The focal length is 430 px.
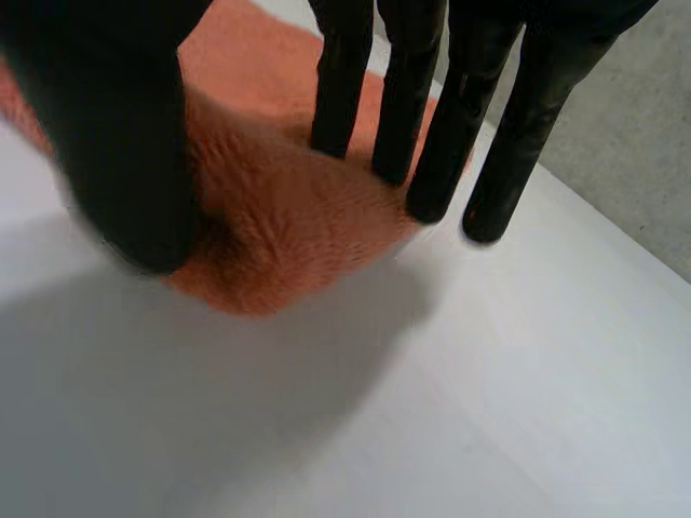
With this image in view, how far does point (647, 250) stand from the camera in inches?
21.99

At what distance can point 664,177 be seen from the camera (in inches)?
20.72

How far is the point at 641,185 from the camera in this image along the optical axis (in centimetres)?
54.1

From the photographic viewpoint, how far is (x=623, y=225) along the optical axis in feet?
1.85

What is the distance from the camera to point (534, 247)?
1.349 ft

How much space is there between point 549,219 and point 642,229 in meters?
0.19

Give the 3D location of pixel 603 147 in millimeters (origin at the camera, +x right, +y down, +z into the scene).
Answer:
(341, -141, 551)

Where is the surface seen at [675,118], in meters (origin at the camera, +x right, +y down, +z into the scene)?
(0.400, -0.165, 0.505)

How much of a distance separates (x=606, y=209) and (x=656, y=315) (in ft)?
0.59

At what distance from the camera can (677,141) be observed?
0.51m

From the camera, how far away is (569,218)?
19.66 inches

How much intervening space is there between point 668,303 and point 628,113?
238mm

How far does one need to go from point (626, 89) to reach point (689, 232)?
19.7 cm

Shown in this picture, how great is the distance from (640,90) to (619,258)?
0.689 ft

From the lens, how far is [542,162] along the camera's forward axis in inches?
23.21

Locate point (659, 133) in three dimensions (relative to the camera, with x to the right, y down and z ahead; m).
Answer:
(0.390, -0.150, 0.517)

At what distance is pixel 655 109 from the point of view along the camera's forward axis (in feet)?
1.68

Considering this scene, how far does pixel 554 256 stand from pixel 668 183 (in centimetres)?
24.4
